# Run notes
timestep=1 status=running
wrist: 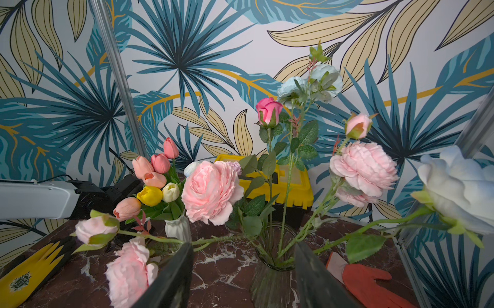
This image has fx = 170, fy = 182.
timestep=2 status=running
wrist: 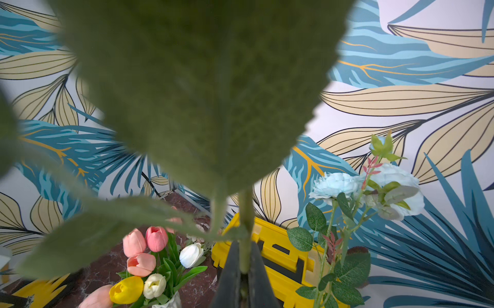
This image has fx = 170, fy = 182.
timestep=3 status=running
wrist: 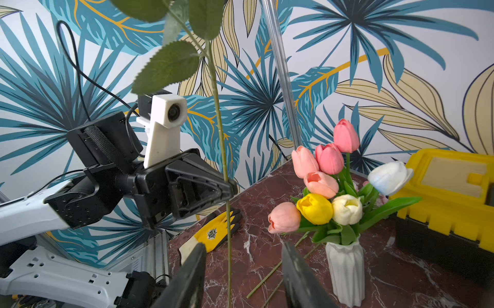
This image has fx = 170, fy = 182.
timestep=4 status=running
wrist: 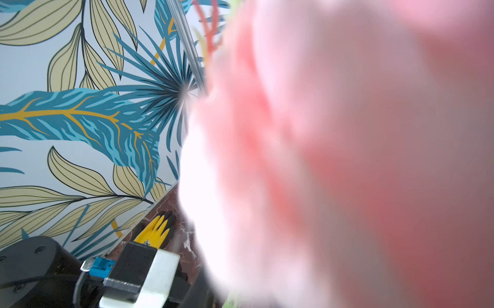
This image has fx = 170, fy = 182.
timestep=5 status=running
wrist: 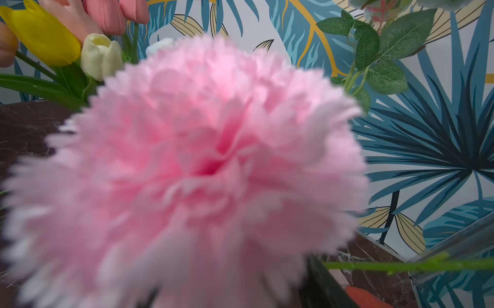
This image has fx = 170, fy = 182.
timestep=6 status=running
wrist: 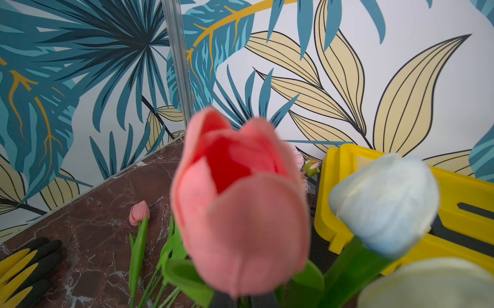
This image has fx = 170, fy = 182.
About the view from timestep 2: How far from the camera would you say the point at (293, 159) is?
523 millimeters
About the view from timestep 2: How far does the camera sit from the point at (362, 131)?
404 millimeters
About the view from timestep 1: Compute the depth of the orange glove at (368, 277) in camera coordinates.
497 millimeters
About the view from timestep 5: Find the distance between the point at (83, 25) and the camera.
169 millimeters
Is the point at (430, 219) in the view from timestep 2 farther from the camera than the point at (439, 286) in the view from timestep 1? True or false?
false
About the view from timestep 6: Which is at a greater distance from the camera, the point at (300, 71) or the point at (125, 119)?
the point at (125, 119)
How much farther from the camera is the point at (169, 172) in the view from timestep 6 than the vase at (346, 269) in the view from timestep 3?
178 millimeters
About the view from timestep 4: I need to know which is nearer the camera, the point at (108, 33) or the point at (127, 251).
the point at (127, 251)
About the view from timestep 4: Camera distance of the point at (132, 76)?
573 millimeters
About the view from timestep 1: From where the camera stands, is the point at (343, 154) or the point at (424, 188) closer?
the point at (424, 188)
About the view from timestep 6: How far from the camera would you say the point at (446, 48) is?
247 millimeters
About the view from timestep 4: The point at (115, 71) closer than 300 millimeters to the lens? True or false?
false
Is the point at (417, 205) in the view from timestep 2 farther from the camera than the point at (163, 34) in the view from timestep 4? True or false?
false
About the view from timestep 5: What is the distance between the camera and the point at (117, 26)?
205 millimeters
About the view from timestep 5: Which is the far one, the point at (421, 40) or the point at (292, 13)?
the point at (292, 13)
